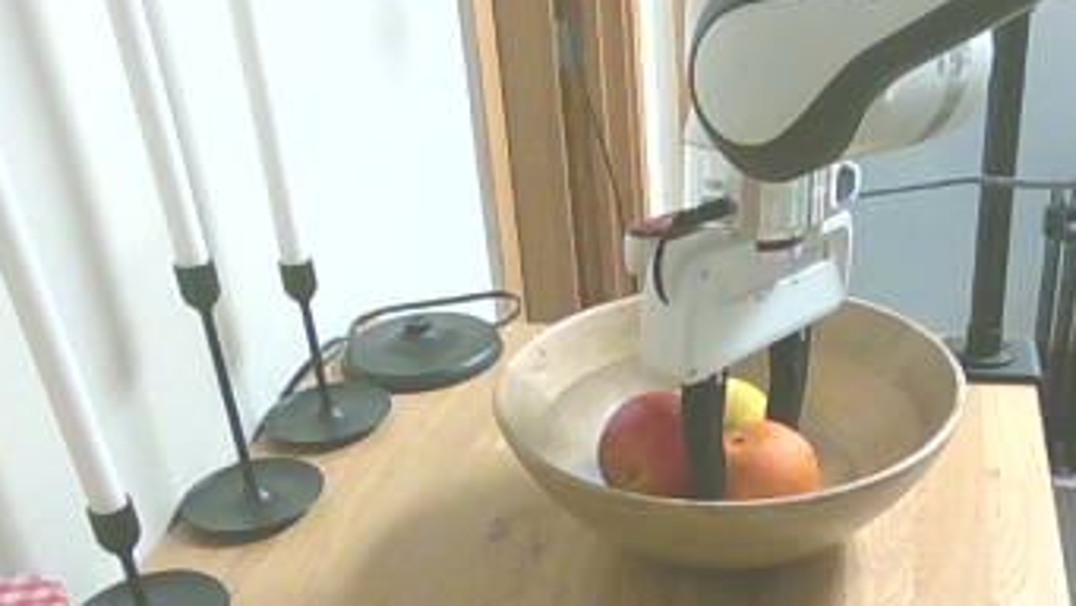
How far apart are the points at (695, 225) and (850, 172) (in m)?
0.14
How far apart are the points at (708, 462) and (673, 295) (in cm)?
12.6
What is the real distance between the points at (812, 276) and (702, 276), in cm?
13.3
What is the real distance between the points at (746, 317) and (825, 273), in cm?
9.8
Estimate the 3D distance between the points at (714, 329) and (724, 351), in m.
0.02
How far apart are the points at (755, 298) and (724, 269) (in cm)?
4.4
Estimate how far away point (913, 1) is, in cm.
53.0
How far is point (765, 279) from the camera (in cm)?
75.6
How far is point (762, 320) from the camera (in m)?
0.76
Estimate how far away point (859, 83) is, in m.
0.56
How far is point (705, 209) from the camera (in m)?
0.71
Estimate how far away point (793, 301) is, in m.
0.79
